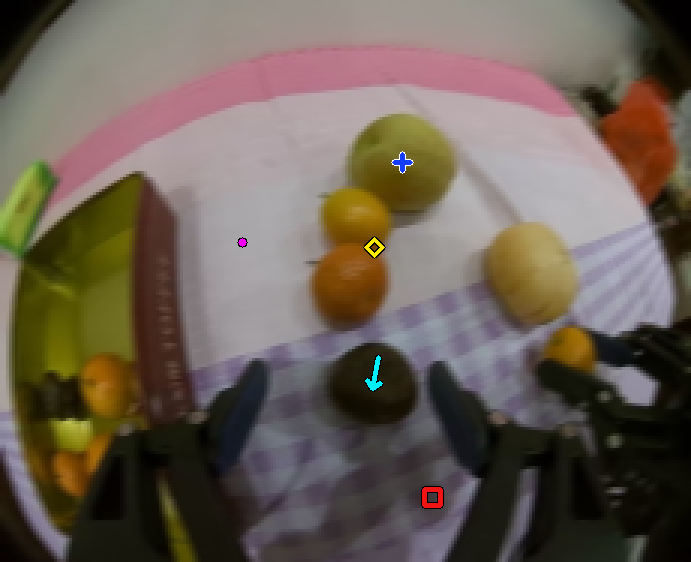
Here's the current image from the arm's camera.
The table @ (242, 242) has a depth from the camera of sixteen centimetres.
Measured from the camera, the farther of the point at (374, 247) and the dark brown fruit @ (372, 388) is the point at (374, 247).
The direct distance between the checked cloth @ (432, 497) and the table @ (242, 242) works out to twenty centimetres.
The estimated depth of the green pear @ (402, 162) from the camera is thirteen centimetres.
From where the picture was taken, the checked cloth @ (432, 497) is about eleven centimetres away.
